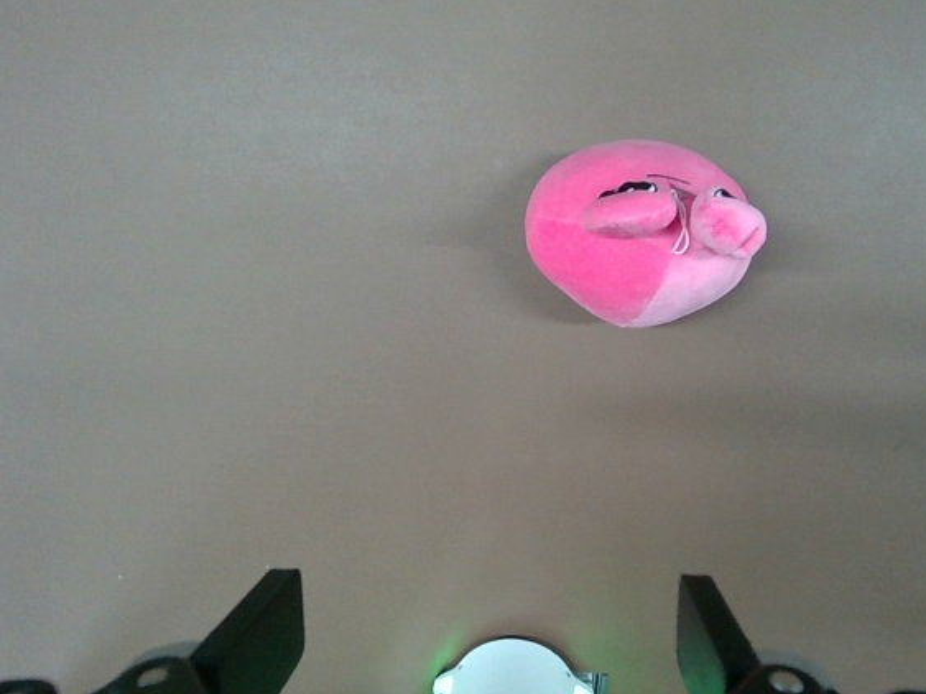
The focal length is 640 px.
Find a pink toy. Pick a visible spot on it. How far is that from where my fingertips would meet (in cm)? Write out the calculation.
Where the fingertips would meet: at (491, 614), depth ≈ 16.4 cm
Pink toy: at (642, 227), depth ≈ 40.7 cm
Forward = object depth − fingertip depth = 40.7 − 16.4 = 24.3 cm
Right of the fingertips ≈ 8.1 cm
Down from the fingertips ≈ -15.6 cm
Total distance = √(forward² + right² + down²) = √(24.3² + 8.1² + (-15.6)²) = 30.0 cm
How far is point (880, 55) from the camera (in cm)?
52.9
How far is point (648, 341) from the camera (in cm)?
60.7
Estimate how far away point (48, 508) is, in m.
0.695
